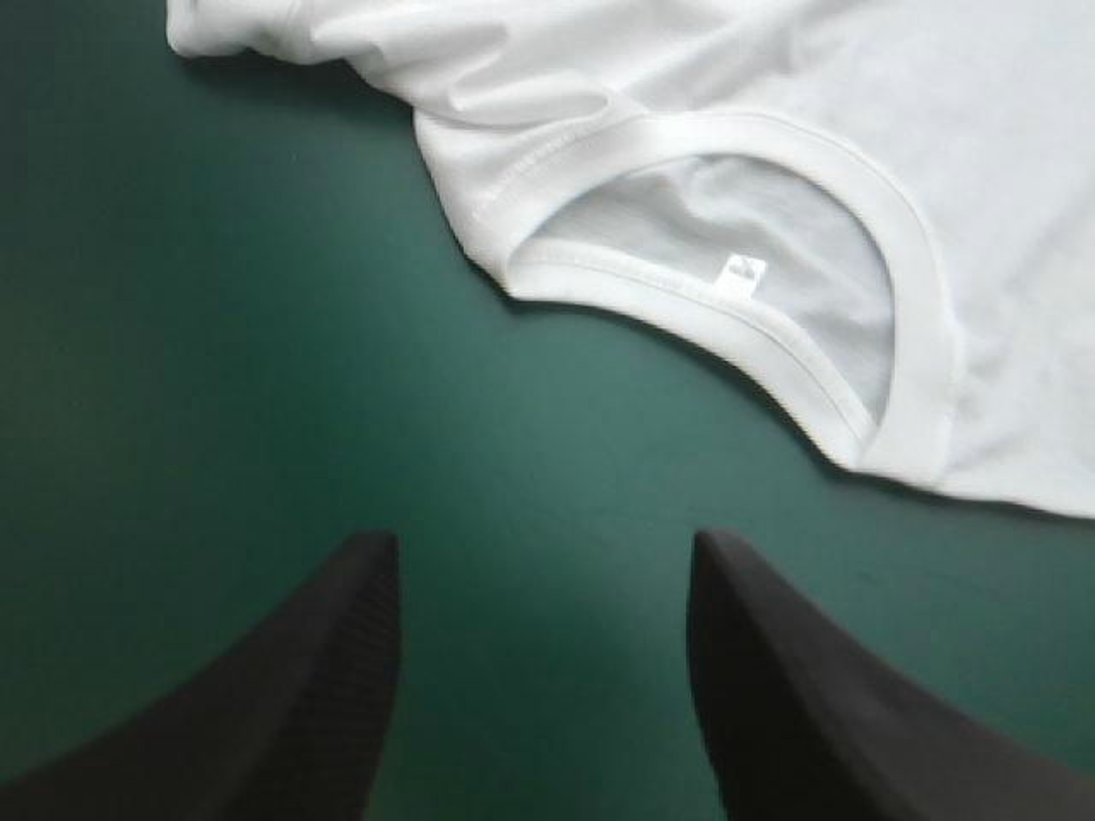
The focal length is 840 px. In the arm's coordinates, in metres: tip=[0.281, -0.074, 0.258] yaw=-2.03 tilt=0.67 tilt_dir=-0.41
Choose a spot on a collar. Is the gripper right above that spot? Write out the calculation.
Collar: at (907, 325)
Spot straight below the gripper: (573, 614)
Error right in the image ≈ 0.130 m
Error up in the image ≈ 0.101 m
Image right, in the arm's axes = (cos(yaw), sin(yaw)) = (cos(-2.03), sin(-2.03)) = (-0.443, -0.896)
Image up, in the arm's axes = (-sin(yaw), cos(yaw)) = (0.896, -0.443)
Move = error right * image right + error up * image up = 0.130 * (-0.443, -0.896) + 0.101 * (0.896, -0.443) = (0.033, -0.161) m
Target = tip + move = (0.281, -0.074) + (0.033, -0.161) = (0.314, -0.235) m
Length of the move = sqrt(0.033^2 + (-0.161)^2) = 0.164 m
Lined up (within 0.02 m)? 0.164 >= 0.02, so no
